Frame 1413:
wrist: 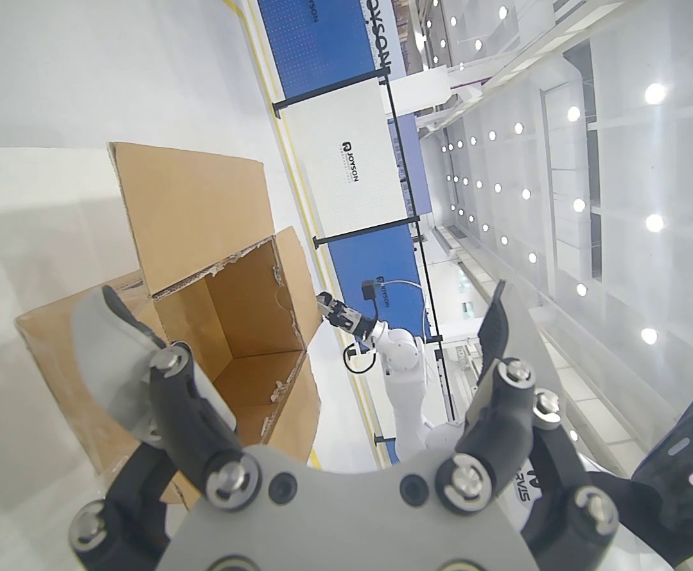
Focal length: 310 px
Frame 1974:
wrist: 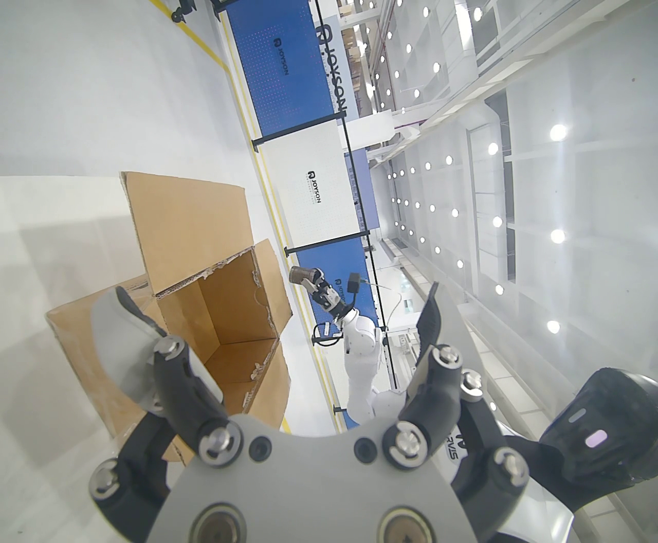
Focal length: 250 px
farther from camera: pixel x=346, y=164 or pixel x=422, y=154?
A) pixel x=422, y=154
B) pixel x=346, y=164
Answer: A) pixel x=422, y=154
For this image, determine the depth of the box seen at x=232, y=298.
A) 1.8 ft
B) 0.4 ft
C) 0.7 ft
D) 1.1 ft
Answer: A) 1.8 ft
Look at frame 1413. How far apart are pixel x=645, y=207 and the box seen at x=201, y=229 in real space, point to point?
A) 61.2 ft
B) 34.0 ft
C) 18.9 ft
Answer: C) 18.9 ft
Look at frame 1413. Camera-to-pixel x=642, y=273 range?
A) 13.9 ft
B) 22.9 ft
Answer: A) 13.9 ft
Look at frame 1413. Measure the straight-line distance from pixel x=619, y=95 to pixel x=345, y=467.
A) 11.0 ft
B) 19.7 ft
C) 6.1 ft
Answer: B) 19.7 ft
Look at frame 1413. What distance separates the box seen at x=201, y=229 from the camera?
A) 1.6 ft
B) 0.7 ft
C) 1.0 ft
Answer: C) 1.0 ft
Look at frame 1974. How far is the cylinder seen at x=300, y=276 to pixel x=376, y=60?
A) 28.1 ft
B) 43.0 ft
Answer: A) 28.1 ft
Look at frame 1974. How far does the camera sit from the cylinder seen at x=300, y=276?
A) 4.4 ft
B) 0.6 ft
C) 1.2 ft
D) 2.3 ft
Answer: D) 2.3 ft
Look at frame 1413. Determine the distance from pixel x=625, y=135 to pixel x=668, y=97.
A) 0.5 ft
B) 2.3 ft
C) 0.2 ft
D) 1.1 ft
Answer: B) 2.3 ft
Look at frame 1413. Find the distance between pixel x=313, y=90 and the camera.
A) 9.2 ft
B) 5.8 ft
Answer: A) 9.2 ft
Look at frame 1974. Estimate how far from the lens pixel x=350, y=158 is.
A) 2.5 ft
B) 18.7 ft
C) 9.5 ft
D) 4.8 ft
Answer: C) 9.5 ft
